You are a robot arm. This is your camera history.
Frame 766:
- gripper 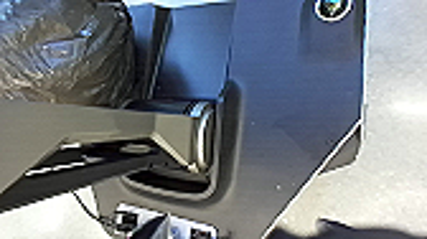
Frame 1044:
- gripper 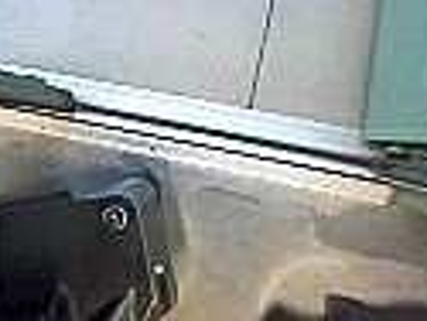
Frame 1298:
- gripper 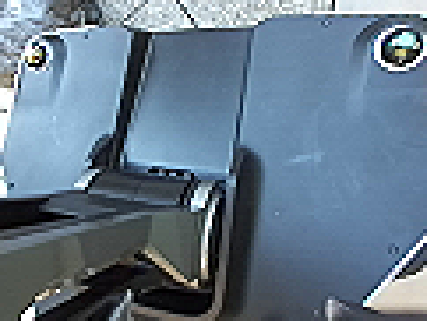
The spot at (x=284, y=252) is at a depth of 38.6 cm.
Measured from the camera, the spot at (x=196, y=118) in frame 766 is 34.9 cm away.
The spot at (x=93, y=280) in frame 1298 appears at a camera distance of 24.2 cm.
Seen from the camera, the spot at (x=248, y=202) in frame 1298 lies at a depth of 40.1 cm.
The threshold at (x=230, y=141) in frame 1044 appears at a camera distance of 95.2 cm.
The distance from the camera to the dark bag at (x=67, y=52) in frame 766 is 32.2 cm.
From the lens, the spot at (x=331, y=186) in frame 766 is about 63.0 cm away.
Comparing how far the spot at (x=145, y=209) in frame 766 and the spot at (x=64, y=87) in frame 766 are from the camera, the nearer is the spot at (x=64, y=87) in frame 766.
